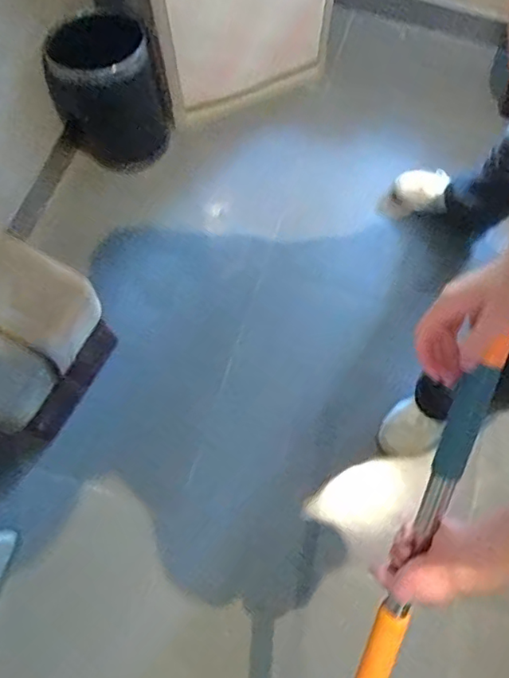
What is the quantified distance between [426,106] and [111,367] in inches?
47.47

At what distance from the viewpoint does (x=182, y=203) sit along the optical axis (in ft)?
4.86

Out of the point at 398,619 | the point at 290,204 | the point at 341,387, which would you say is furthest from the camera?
the point at 290,204

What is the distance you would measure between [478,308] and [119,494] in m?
0.97

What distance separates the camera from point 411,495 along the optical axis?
3.870 ft

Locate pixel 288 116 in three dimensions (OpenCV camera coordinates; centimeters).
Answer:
(10.1, -65.3, 153.8)

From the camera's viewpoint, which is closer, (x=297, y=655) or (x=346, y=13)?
(x=297, y=655)

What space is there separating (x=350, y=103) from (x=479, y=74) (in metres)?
0.43

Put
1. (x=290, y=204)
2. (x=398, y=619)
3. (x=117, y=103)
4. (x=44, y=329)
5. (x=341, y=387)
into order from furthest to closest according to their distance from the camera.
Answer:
(x=290, y=204)
(x=341, y=387)
(x=117, y=103)
(x=44, y=329)
(x=398, y=619)

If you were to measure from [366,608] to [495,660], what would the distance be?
293mm

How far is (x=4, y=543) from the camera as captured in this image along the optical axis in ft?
3.57

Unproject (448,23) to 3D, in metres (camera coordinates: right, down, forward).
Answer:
(0.584, -0.956, 1.533)

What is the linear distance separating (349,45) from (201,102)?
492 millimetres

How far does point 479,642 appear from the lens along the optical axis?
3.788 ft

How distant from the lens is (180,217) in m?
1.46

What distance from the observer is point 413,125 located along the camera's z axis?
1.61 meters

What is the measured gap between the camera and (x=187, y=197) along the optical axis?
4.899 feet

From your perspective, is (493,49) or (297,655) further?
(493,49)

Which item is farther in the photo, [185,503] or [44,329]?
[185,503]

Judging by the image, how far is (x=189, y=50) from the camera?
1211 millimetres

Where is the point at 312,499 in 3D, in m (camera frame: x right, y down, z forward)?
(0.129, 0.344, 1.202)

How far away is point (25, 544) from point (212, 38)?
3.747 ft

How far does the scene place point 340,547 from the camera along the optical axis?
1.16m
